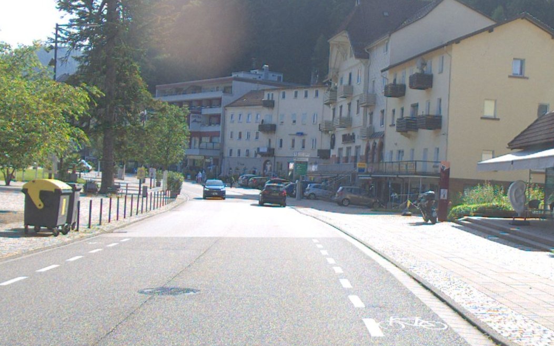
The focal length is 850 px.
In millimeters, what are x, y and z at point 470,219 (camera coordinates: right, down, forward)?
(8015, 1820, 34848)

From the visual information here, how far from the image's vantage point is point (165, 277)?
1389 cm

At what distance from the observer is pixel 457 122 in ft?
210

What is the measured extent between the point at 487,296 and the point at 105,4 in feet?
169

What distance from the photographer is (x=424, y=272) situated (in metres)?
15.0

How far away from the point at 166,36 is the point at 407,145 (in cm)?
2405

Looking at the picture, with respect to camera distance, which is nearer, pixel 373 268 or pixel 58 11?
pixel 373 268

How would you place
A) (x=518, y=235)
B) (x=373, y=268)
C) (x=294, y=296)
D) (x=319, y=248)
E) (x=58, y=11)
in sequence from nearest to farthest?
(x=294, y=296), (x=373, y=268), (x=319, y=248), (x=518, y=235), (x=58, y=11)

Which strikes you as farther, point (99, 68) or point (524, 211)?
point (99, 68)

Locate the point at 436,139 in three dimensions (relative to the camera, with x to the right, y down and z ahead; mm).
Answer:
(12554, -2532, 66094)

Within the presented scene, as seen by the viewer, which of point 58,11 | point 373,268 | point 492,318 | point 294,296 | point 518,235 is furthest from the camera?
point 58,11

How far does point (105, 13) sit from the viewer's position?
196ft

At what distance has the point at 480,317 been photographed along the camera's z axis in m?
9.96

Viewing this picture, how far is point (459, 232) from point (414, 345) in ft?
70.6

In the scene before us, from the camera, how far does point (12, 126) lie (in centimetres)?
2482

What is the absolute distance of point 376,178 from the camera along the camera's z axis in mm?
78006

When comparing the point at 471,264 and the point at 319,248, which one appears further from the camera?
the point at 319,248

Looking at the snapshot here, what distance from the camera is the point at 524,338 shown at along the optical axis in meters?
8.52

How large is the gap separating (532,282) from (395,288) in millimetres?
2688

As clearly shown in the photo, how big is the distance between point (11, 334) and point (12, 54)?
21335 millimetres

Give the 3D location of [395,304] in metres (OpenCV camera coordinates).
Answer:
(1.54, 1.62, 10.95)

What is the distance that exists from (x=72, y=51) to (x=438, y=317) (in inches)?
1948

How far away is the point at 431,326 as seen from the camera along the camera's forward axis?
9356 mm
